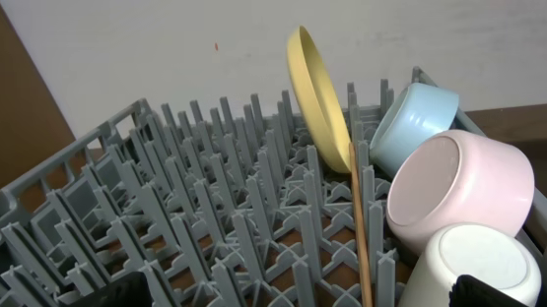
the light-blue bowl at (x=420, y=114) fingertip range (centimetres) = 27.0
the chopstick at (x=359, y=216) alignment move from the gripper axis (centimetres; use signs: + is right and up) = [5.4, -9.0]
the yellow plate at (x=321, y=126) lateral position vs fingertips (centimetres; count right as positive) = 2.1
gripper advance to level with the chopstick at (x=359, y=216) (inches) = 7.0
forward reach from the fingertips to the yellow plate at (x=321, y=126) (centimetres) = 23.3
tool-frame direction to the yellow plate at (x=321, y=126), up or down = down
